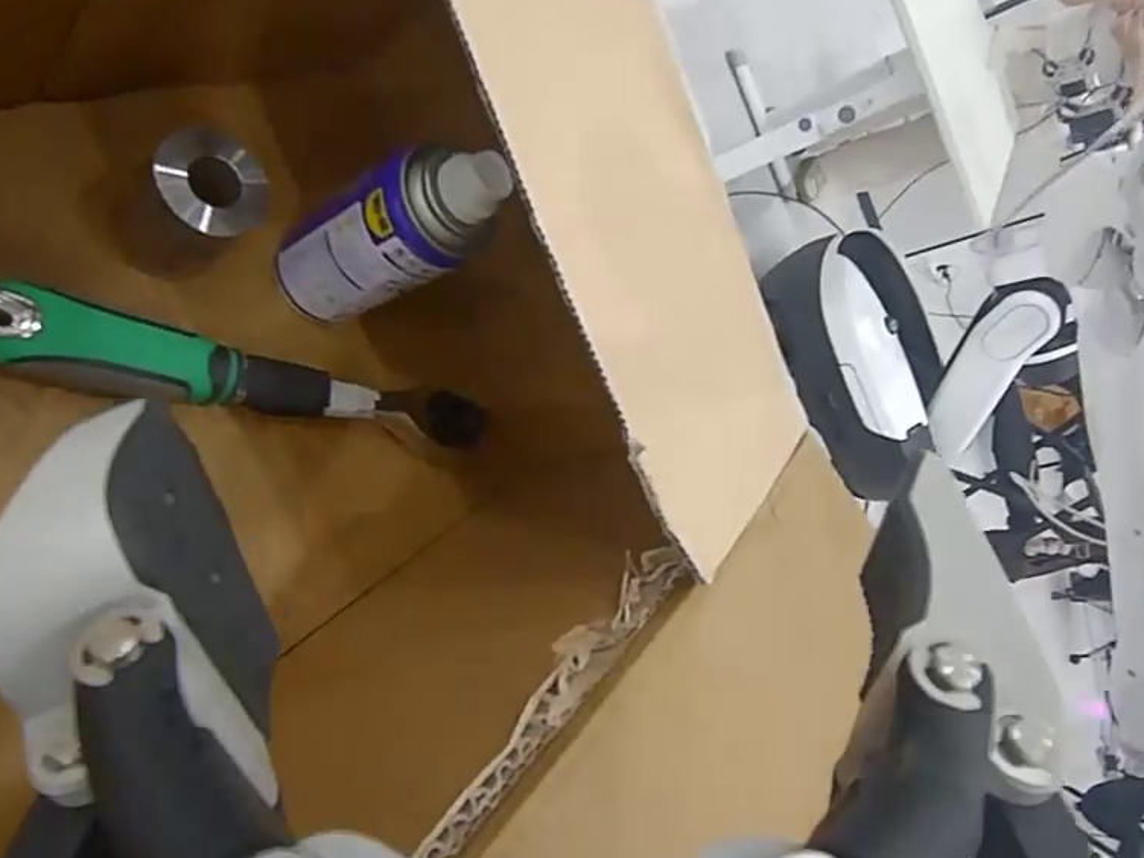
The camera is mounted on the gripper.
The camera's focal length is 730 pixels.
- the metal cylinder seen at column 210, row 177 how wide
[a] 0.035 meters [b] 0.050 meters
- a
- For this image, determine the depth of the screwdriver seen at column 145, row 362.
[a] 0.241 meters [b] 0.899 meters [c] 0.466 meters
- a
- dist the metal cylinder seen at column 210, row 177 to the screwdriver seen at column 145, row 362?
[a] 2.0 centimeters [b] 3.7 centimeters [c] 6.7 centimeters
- c
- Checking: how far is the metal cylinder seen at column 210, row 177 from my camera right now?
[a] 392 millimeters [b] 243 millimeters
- b
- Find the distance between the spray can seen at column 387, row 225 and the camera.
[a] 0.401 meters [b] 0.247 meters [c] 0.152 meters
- b
